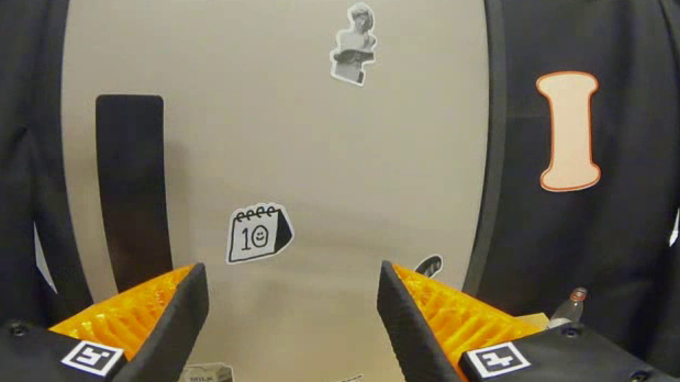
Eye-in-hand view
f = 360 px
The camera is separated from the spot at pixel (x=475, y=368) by 8.1 centimeters.
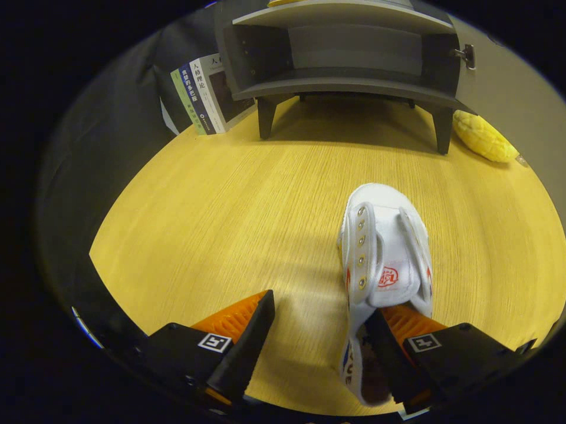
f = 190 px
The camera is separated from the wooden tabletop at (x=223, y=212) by 25.9 centimeters.
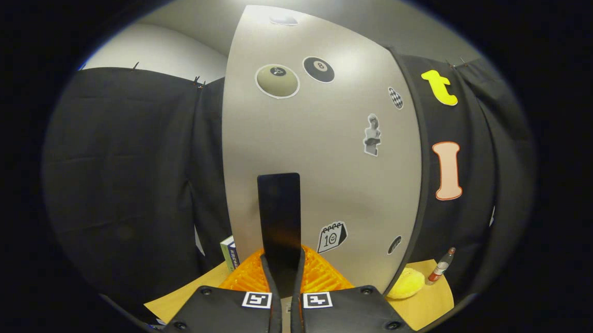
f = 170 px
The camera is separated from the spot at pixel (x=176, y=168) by 75.3 centimeters.
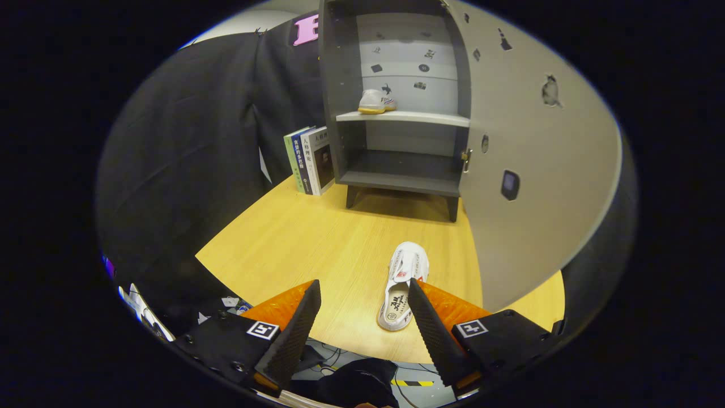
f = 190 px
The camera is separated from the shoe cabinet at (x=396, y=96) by 53.4 centimeters.
